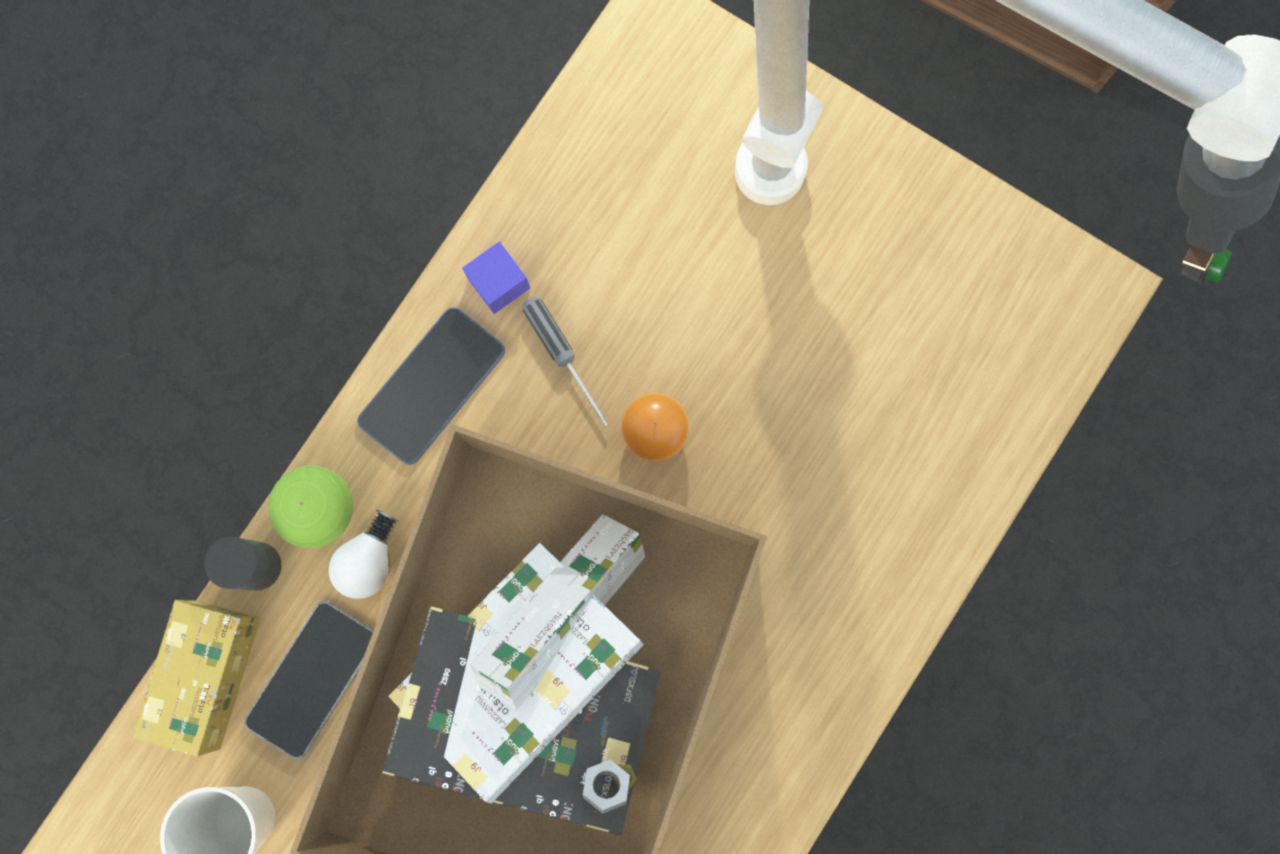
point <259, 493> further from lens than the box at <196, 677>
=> yes
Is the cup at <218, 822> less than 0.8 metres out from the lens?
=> no
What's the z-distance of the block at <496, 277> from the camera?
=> approx. 1.35 metres
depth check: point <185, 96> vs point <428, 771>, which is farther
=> point <185, 96>
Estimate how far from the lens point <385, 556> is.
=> approx. 1.33 metres
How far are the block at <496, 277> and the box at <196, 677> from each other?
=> approx. 0.47 metres
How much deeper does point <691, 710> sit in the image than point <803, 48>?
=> approx. 0.24 metres
